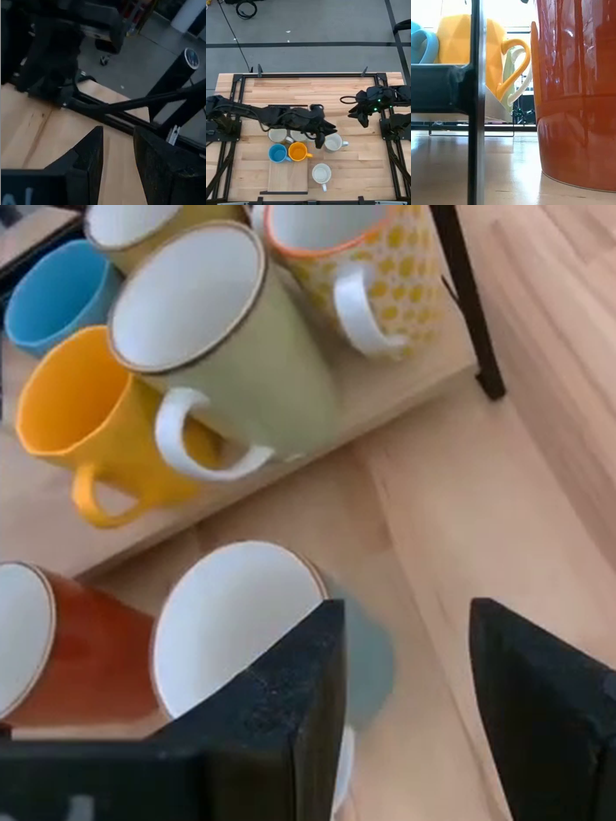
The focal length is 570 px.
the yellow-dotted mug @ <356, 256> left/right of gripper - left
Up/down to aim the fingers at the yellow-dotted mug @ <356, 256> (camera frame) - up
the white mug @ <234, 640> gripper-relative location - left: 7 centimeters; down: 9 centimeters; forward: 14 centimeters
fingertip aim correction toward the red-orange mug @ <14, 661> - left: 19 centimeters; down: 12 centimeters
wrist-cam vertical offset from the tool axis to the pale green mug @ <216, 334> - up: 4 centimeters
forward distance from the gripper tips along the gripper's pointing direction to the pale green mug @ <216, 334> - 19 centimeters
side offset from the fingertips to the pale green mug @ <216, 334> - left: 8 centimeters
